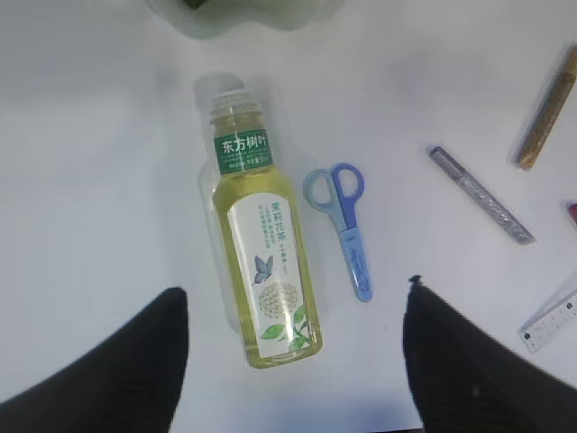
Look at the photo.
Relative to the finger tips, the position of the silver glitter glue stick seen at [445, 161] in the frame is higher.
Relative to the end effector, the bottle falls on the left.
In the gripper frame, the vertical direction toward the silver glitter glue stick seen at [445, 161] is down.
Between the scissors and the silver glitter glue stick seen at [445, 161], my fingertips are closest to the scissors.
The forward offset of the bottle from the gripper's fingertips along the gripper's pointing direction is 191 millimetres.
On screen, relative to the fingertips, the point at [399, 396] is lower.
